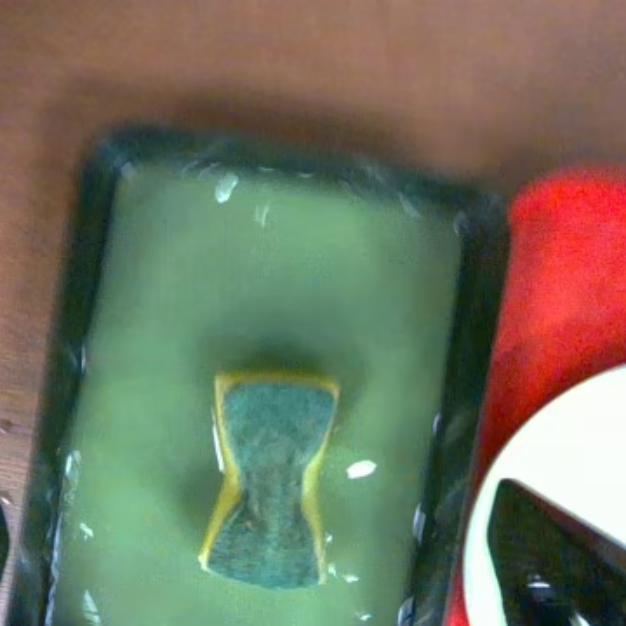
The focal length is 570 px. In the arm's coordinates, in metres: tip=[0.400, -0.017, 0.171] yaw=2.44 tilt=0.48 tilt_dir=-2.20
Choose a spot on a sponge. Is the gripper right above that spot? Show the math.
Sponge: pixel (275, 407)
Going straight down, the gripper lands at: (265, 398)
Gap right in the image ≈ 0.005 m
Gap up in the image ≈ -0.004 m
Image right, in the arm's axes = (cos(yaw), sin(yaw)) = (cos(2.44), sin(2.44)) = (-0.764, 0.645)
Image up, in the arm's axes = (-sin(yaw), cos(yaw)) = (-0.645, -0.764)
Move = gap right × image right + gap up × image up = 0.005 × (-0.764, 0.645) + (-0.004) × (-0.645, -0.764) = (-0.001, 0.006) m
Target = tip + move = (0.400, -0.017) + (-0.001, 0.006) = (0.399, -0.011) m
Length of the move = √((-0.001)² + 0.006²) = 0.006 m
Lined up (within 0.02 m)? 0.006 < 0.02, so yes
